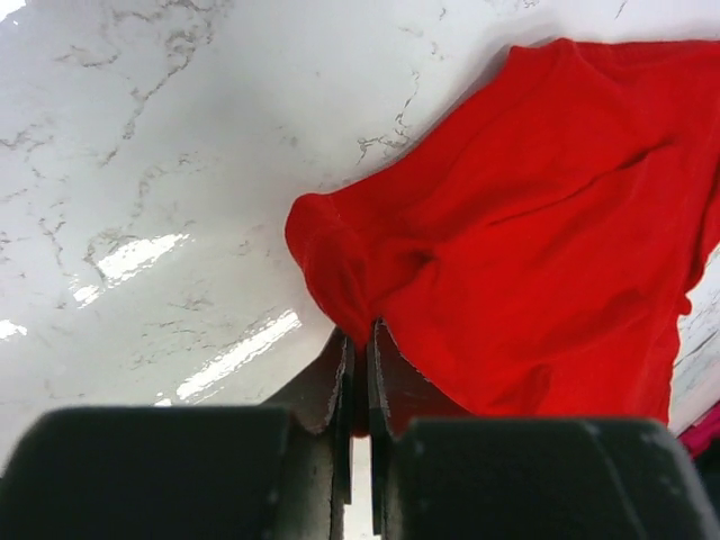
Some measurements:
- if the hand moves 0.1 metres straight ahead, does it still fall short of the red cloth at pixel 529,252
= No.
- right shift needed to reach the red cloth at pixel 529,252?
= Yes.
